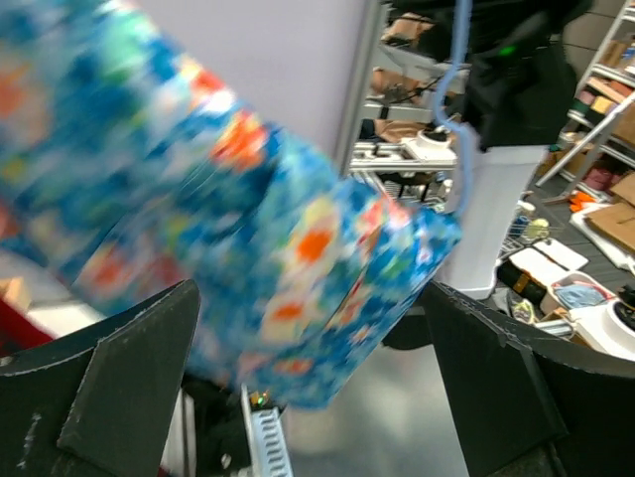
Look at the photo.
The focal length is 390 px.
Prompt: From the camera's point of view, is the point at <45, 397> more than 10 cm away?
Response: no

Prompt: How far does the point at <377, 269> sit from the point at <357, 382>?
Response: 49.7 cm

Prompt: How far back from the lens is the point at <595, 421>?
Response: 6.2 cm

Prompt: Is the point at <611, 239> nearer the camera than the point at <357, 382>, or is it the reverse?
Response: the point at <357, 382>

